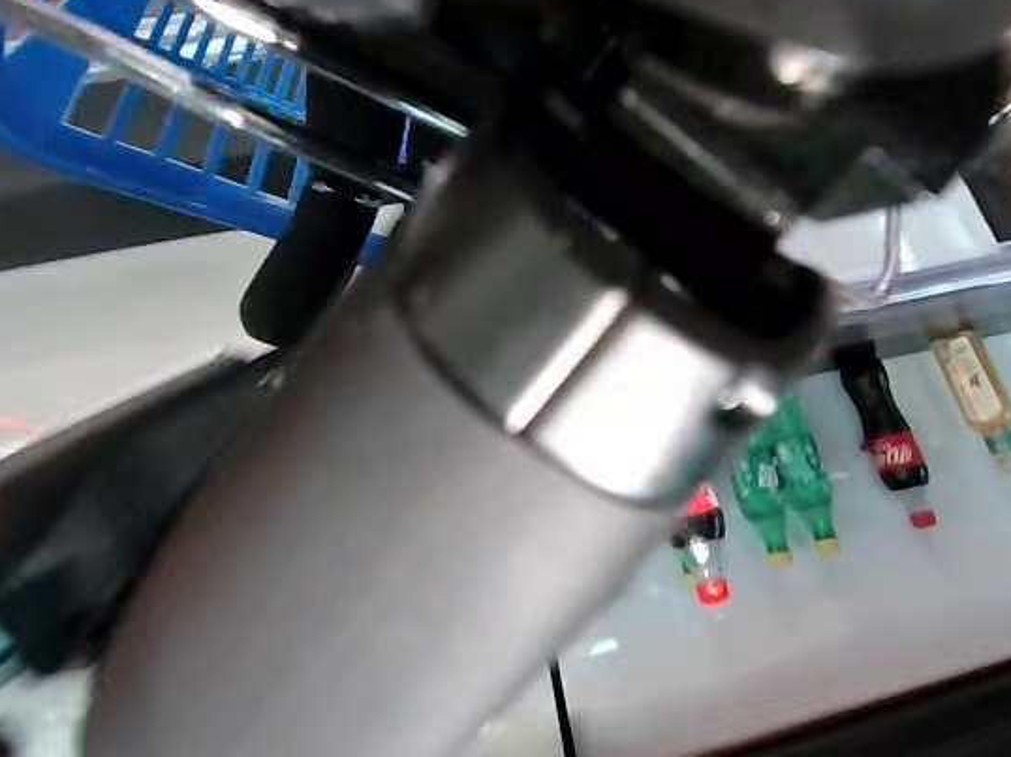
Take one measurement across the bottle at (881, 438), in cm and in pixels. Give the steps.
True size ≈ 6.0 cm
Edge pixels: (865, 446), (908, 427)
Size in pixels = sqrt((908 - 865)^2 + (446 - 427)^2) = 47 px
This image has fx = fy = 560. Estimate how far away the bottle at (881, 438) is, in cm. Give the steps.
Distance from the camera = focal length * true size / size in pixels = 560 * 6.0 / 47 = 71.5 cm
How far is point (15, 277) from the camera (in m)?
0.819
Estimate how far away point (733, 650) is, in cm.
68.4
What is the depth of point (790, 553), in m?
0.699
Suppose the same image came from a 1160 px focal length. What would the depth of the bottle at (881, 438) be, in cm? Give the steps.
Distance from the camera = focal length * true size / size in pixels = 1160 * 6.0 / 47 = 148.1 cm
